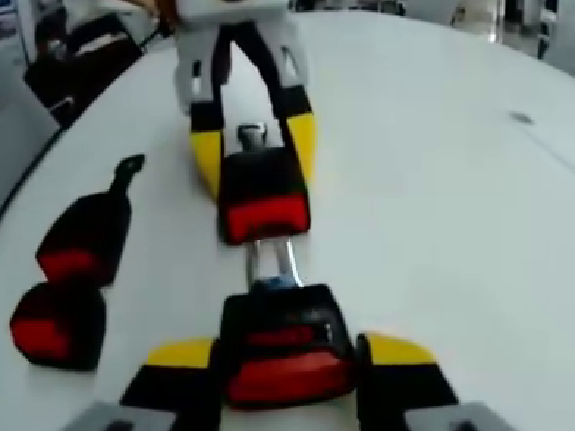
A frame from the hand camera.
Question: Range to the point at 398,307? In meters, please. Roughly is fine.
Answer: 0.14

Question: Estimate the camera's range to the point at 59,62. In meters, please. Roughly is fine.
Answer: 0.89

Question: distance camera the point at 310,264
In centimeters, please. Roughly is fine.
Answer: 17

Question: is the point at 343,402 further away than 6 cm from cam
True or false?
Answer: true

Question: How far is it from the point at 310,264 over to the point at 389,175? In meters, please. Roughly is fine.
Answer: 0.10

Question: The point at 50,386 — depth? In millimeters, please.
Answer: 108

